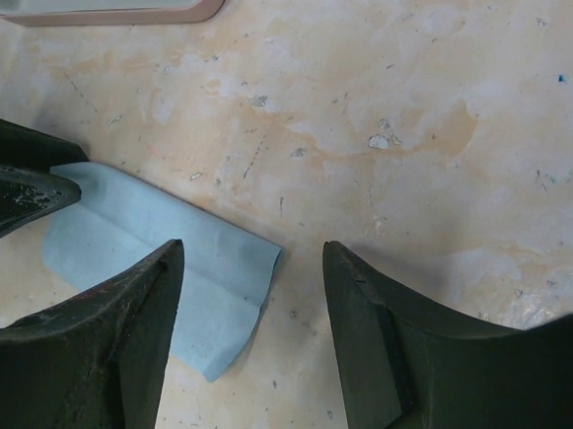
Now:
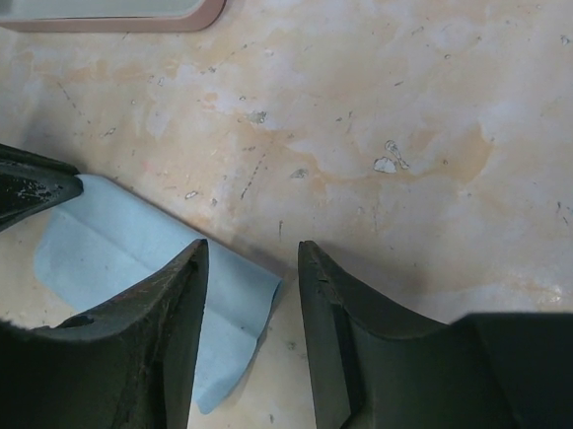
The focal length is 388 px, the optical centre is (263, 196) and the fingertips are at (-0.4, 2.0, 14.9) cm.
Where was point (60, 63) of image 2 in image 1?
[68, 55]
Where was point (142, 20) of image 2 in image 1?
[147, 11]
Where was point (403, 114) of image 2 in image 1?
[395, 95]
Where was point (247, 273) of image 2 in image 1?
[249, 246]
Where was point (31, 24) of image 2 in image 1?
[38, 17]
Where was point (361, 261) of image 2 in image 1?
[358, 231]
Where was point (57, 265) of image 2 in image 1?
[65, 250]
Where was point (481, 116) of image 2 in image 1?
[466, 94]
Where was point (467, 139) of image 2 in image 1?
[454, 115]
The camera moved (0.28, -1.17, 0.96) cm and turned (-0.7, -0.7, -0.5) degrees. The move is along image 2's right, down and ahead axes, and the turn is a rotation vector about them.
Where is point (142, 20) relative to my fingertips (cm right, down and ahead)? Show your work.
In image 1: (147, 11)
Lens distortion: small
Corrected for the turn = (147, 11) rotated by (0.7, 0.7, 0.5) degrees = (153, 5)
Disparity in y = 5 - 20 = -15 px
Pixels from centre = 5 - 196 = -191 px
Depth = (focal length * move down - pixels from centre * move ahead) / disparity = (388 * (-1.17) - (-191) * 0.96) / (-15) = (-453.96 - (-183.36)) / (-15) = -270.6 / (-15) = 18.0 cm
Right of the camera = (x - centre x) * depth / focal length = (142 - 263) * 18.0 / 388 = -5.6 cm
Down from the camera = (y - centre y) * depth / focal length = (20 - 196) * 18.0 / 388 = -8.2 cm
From the fingertips = (right, down, depth) - fingertips = (-5.6, -8.2, 18.0) - (-0.4, 2.0, 14.9) = (-5.2, -10.2, 3.1) cm
Is that point where the fingertips would close? no
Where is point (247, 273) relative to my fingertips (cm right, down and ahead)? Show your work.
In image 1: (249, 246)
Lens distortion: small
Corrected for the turn = (249, 246) rotated by (0.7, 0.7, 0.5) degrees = (253, 241)
Disparity in y = 241 - 273 = -32 px
Pixels from centre = 241 - 196 = 45 px
Depth = (focal length * move down - pixels from centre * move ahead) / disparity = (388 * (-1.17) - 45 * 0.96) / (-32) = (-453.96 - 43.2) / (-32) = -497.16 / (-32) = 15.5 cm
Right of the camera = (x - centre x) * depth / focal length = (247 - 263) * 15.5 / 388 = -0.6 cm
Down from the camera = (y - centre y) * depth / focal length = (273 - 196) * 15.5 / 388 = 3.1 cm
From the fingertips = (right, down, depth) - fingertips = (-0.6, 3.1, 15.5) - (-0.4, 2.0, 14.9) = (-0.2, 1.1, 0.6) cm
Is that point where the fingertips would close? maybe
